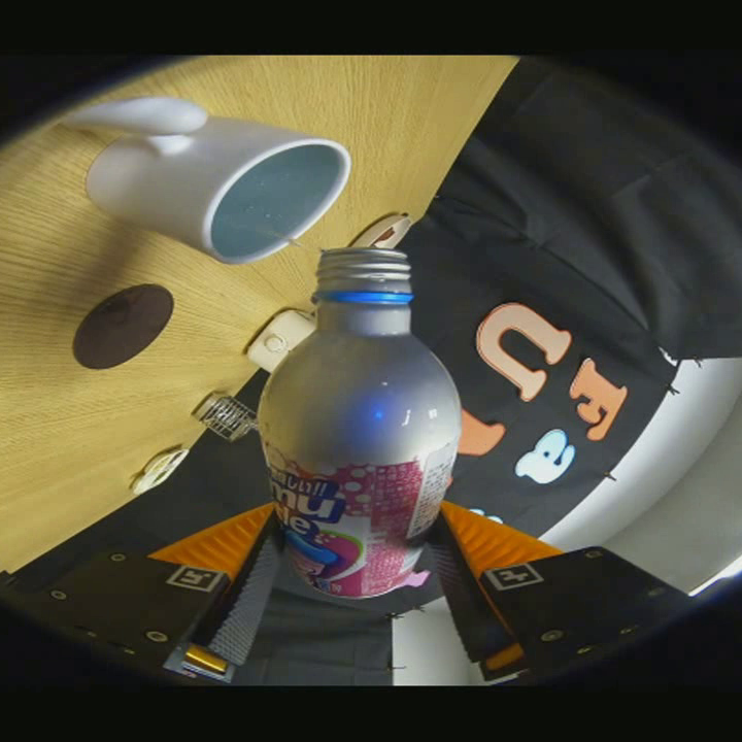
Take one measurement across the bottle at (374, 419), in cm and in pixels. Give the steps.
True size ≈ 6.3 cm
Opposite edges: (262, 440), (460, 403)
Apparent size = √((460 − 262)² + (440 − 403)²) = 201 px
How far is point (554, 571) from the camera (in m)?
0.065
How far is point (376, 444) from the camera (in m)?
0.087
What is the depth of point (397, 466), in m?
0.090
